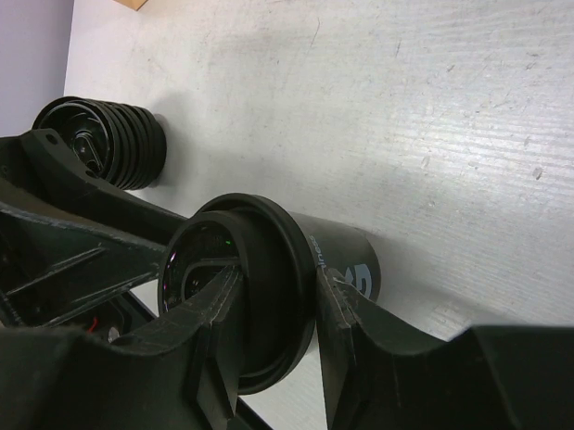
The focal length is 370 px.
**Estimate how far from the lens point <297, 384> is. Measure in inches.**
10.2 in.

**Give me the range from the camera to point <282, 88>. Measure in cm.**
Around 27.7 cm.

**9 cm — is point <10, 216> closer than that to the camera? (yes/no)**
no

